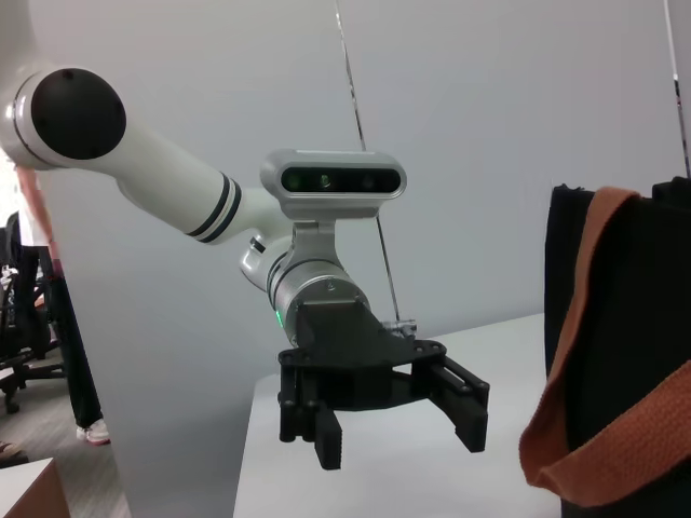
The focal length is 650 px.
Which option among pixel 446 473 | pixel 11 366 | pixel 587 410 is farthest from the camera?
pixel 11 366

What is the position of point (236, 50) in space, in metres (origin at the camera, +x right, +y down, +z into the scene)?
(-0.142, -0.259, 0.808)

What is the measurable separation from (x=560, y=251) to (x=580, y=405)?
0.077m

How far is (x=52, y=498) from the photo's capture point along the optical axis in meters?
1.292

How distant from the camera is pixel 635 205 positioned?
28.3cm

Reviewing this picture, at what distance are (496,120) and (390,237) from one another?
7.99 inches

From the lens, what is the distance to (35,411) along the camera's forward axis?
10.005ft

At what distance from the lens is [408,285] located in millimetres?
867

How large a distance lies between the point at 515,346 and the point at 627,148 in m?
0.323

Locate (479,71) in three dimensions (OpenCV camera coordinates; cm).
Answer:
(16.1, -24.0, 83.4)

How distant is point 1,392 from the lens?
3.152 m

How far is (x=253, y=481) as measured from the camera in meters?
0.556

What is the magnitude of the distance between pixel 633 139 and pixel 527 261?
20.8 centimetres

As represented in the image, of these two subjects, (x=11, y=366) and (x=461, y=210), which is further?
(x=11, y=366)

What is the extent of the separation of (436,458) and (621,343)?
275 millimetres

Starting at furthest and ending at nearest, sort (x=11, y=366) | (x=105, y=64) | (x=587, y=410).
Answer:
(x=11, y=366)
(x=105, y=64)
(x=587, y=410)

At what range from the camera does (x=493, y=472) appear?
488 millimetres

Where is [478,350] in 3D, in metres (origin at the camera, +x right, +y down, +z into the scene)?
(0.147, 0.104, 0.764)

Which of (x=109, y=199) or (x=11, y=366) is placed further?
(x=11, y=366)

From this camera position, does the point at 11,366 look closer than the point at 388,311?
No

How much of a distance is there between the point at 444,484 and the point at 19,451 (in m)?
2.428

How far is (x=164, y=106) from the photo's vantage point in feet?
2.659

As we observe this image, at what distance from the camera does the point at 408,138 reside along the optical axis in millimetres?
840
